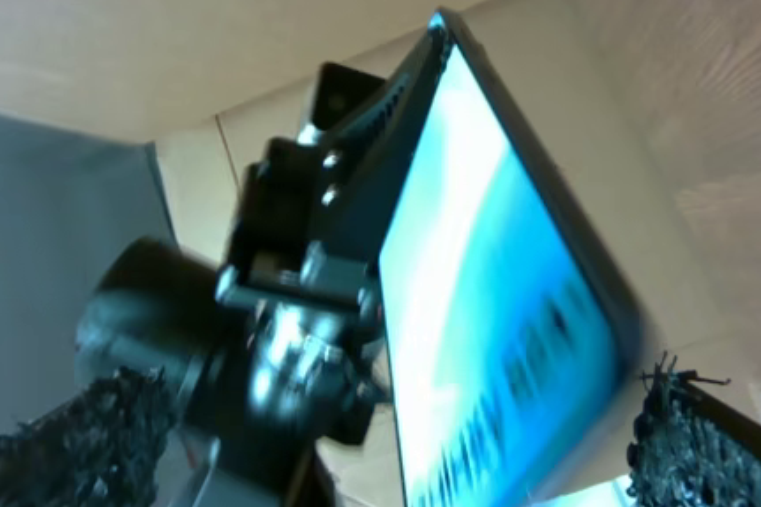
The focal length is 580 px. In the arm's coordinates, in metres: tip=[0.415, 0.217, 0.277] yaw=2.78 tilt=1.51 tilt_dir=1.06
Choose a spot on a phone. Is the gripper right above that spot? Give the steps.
Phone: at (512, 315)
Where the gripper would land: (512, 362)
Error right in the image ≈ -0.004 m
Error up in the image ≈ -0.007 m (as if seen from straight overhead; perspective puts the point's pixel above the landing spot)
Image right, in the arm's axes = (cos(yaw), sin(yaw)) = (cos(2.78), sin(2.78)) = (-0.935, 0.354)
Image up, in the arm's axes = (-sin(yaw), cos(yaw)) = (-0.354, -0.935)
Move = error right · image right + error up · image up = -0.004 · (-0.935, 0.354) + (-0.007) · (-0.354, -0.935) = (0.006, 0.005) m
New position = tip + move = (0.415, 0.217) + (0.006, 0.005) = (0.421, 0.222) m
Distance to move = √(0.006² + 0.005²) = 0.008 m
Lined up (within 0.02 m)? 0.008 < 0.02, so yes
